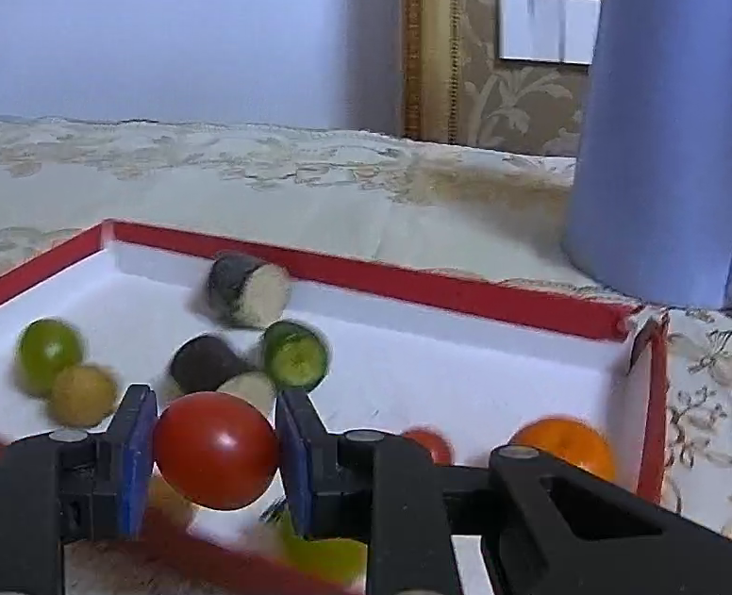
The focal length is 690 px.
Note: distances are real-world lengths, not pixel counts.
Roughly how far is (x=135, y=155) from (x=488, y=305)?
0.432 meters

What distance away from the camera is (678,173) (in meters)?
0.379

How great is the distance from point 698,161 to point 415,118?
594mm

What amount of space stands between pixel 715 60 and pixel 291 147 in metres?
0.427

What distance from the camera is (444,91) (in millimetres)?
910

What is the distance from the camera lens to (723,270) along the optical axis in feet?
1.291

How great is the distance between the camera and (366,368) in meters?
0.339

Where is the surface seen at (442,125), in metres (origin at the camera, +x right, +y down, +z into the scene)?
(0.108, -0.227, 0.930)

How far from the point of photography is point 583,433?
0.245 m

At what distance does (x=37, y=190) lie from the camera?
1.830ft

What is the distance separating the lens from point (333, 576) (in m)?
0.203

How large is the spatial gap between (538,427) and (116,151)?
0.559 meters

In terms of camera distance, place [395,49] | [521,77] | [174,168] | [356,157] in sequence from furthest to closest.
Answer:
[395,49]
[521,77]
[356,157]
[174,168]

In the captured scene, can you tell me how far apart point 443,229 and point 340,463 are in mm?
409

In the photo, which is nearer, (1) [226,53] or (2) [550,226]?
(2) [550,226]

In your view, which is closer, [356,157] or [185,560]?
[185,560]

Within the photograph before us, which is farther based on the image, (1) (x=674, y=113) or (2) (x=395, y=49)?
(2) (x=395, y=49)

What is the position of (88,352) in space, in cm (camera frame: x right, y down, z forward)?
(-14.0, 3.0, 34.1)

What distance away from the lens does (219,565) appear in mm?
202

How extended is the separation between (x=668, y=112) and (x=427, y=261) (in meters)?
0.179

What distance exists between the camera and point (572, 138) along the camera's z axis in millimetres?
950

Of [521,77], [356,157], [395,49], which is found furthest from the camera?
[395,49]

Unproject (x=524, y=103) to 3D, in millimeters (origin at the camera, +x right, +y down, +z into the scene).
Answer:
(225, -258, 929)
